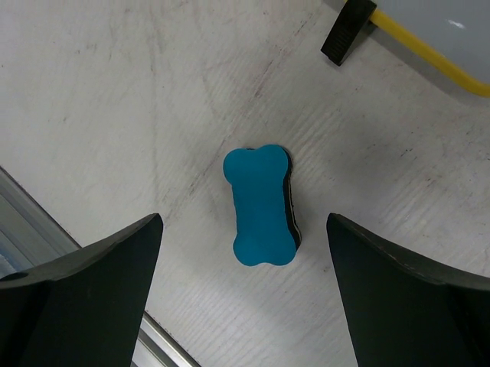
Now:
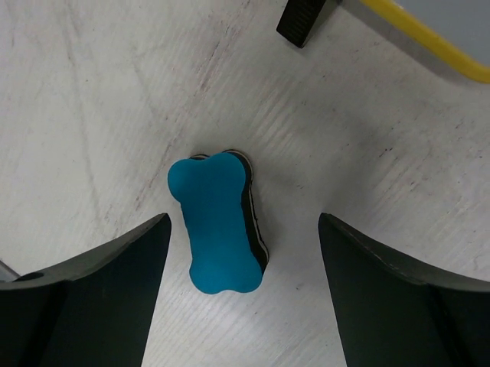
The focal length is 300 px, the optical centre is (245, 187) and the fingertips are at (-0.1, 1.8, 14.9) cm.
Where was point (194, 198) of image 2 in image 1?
[243, 181]
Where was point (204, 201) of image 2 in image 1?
[252, 184]
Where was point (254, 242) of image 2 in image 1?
[290, 223]
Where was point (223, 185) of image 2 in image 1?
[268, 170]
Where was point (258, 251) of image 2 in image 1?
[293, 231]
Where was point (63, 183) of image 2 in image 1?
[131, 169]
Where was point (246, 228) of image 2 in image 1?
[285, 209]
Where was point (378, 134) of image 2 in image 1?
[400, 137]
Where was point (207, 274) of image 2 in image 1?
[248, 248]
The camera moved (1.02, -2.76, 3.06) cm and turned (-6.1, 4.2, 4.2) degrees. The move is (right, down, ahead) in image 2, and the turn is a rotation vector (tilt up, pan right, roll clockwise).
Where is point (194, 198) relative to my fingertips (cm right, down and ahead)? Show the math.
Same point in image 1: (243, 181)
Lens distortion: small
Without the rotation = (243, 181) rotated by (6.1, -4.2, -4.2) degrees = (219, 150)
Disparity in y = 150 - 198 = -48 px
Pixels from centre = 150 - 187 = -37 px
Depth = (focal length * move down - pixels from centre * move ahead) / disparity = (300 * (-2.76) - (-37) * 3.06) / (-48) = (-828 - (-113.22)) / (-48) = -714.78 / (-48) = 14.9 cm
Right of the camera = (x - centre x) * depth / focal length = (194 - 245) * 14.9 / 300 = -2.5 cm
Down from the camera = (y - centre y) * depth / focal length = (198 - 187) * 14.9 / 300 = 0.5 cm
Offset = (right, down, depth) - fingertips = (-2.5, 0.5, 14.9) - (-0.1, 1.8, 14.9) = (-2.4, -1.3, 0.0) cm
Between the fingers? maybe
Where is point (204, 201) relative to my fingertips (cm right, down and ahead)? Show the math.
Same point in image 1: (252, 184)
Lens distortion: small
Without the rotation = (252, 184) rotated by (6.1, -4.2, -4.2) degrees = (229, 152)
Disparity in y = 152 - 201 = -49 px
Pixels from centre = 152 - 187 = -35 px
Depth = (focal length * move down - pixels from centre * move ahead) / disparity = (300 * (-2.76) - (-35) * 3.06) / (-49) = (-828 - (-107.1)) / (-49) = -720.9 / (-49) = 14.7 cm
Right of the camera = (x - centre x) * depth / focal length = (204 - 245) * 14.7 / 300 = -2.0 cm
Down from the camera = (y - centre y) * depth / focal length = (201 - 187) * 14.7 / 300 = 0.7 cm
Offset = (right, down, depth) - fingertips = (-2.0, 0.7, 14.7) - (-0.1, 1.8, 14.9) = (-1.9, -1.1, -0.2) cm
Between the fingers? maybe
